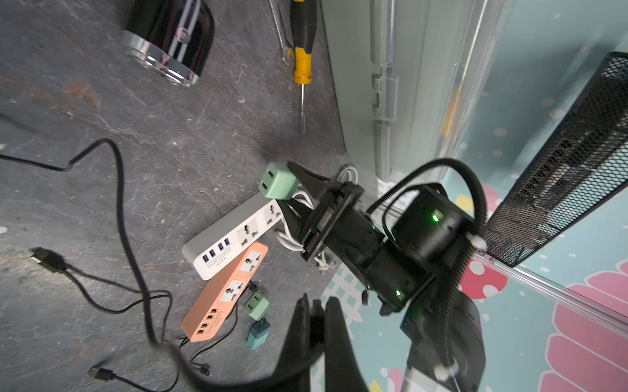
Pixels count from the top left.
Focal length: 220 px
how wide would u say the green charger at (278, 185) is It's about 4.8 cm across.
Need depth of the green charger at (278, 185) from the camera. Depth: 28.7 cm.
Work out how far the yellow-handled screwdriver is from the camera's viewpoint. Maybe 26.9 cm.
how far away is the black plug at (101, 373) from the camera in this shot Maybe 25.1 cm.
